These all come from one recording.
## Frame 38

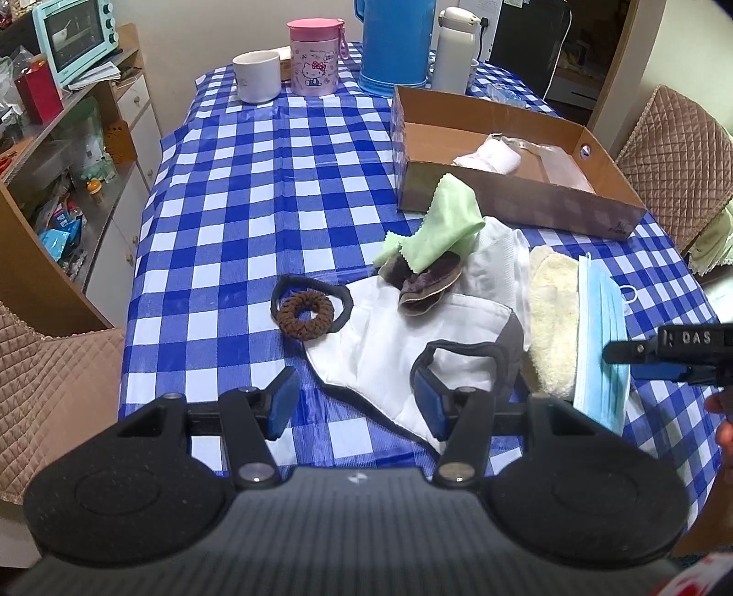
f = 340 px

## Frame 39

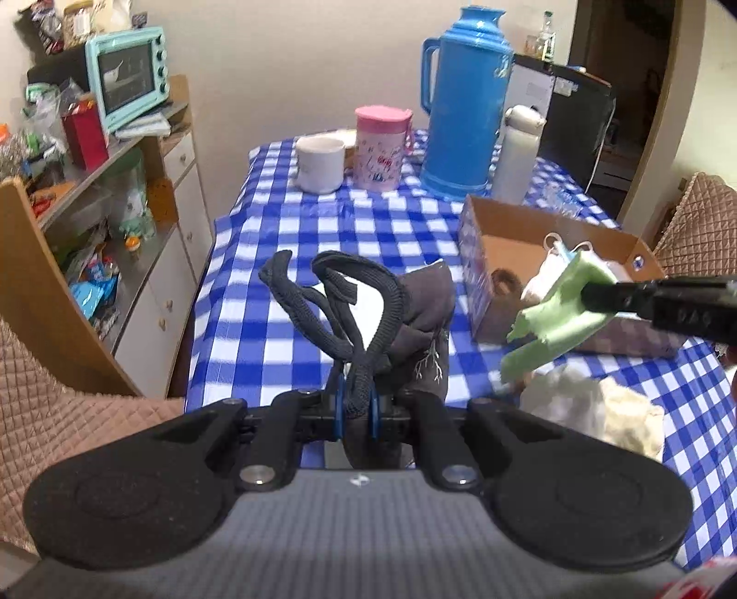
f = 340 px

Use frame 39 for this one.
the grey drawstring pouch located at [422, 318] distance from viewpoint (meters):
0.14
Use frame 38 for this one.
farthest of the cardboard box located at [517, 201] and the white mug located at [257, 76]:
white mug
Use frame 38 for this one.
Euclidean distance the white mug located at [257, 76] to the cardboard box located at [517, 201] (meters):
0.45
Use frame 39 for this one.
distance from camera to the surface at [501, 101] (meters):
0.48
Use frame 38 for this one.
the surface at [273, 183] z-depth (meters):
0.38
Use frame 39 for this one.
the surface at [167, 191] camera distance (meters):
0.96
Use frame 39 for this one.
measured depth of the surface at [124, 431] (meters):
0.54
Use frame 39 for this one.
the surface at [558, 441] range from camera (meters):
0.07
